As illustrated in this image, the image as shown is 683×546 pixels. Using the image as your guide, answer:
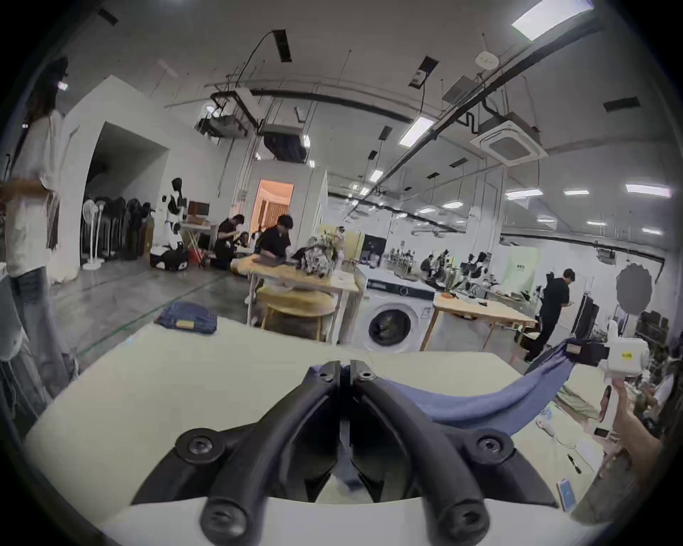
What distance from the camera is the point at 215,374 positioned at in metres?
0.510

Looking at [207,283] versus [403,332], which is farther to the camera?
[207,283]

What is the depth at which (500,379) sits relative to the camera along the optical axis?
714 mm

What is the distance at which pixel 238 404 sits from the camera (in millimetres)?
436

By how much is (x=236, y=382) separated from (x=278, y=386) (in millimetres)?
134

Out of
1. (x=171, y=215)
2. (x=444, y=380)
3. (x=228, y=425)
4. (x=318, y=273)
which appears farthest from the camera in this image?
(x=171, y=215)

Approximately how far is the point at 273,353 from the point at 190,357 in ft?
1.047

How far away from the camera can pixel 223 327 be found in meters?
0.776

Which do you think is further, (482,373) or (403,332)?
(403,332)

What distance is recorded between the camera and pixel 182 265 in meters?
2.753

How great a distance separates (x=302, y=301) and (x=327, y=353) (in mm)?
919

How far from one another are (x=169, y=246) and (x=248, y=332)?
3184mm

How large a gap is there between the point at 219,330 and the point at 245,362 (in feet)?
0.767

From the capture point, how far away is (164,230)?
8.343 ft

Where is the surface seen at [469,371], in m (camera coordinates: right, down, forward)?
(0.620, 0.477, 0.782)

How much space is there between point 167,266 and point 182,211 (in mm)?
963

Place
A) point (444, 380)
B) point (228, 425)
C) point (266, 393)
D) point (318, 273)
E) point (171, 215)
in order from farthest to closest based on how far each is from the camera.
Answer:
point (171, 215), point (318, 273), point (444, 380), point (266, 393), point (228, 425)

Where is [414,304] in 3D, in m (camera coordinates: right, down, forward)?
(0.572, 0.238, 1.510)

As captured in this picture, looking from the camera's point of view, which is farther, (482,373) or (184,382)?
(482,373)

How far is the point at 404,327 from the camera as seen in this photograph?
160.2 centimetres

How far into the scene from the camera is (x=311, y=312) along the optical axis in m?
1.630

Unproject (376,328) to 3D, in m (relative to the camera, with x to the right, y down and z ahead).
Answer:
(0.280, 0.444, 1.585)

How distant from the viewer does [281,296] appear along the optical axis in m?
1.671
